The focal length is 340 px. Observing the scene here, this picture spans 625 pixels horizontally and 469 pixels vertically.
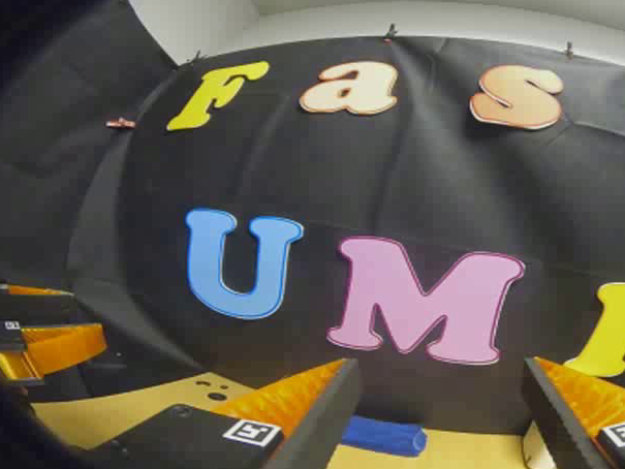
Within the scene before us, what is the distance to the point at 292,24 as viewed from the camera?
190.1 centimetres

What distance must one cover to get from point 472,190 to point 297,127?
1.764 ft

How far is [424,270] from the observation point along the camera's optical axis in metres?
0.72

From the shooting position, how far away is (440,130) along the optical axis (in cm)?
77.5

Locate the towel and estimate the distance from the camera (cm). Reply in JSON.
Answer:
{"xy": [384, 435], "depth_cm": 69.6}

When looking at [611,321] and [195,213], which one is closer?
[611,321]

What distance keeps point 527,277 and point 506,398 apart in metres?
0.36

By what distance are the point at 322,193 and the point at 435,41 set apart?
2.336ft

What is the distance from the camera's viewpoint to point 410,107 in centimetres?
82.0

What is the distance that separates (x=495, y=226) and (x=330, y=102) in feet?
2.03

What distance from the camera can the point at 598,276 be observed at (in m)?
0.54

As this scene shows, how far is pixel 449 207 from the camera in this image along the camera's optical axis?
72.3cm

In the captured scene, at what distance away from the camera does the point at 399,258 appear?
747 millimetres

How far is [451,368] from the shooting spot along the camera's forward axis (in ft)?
2.19

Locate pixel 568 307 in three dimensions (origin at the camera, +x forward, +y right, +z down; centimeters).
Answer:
(56.0, 56.3, 19.4)

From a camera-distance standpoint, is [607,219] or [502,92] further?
[502,92]

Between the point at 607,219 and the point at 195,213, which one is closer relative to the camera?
the point at 607,219

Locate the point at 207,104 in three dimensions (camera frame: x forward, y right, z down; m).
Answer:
(1.150, -0.453, -0.540)
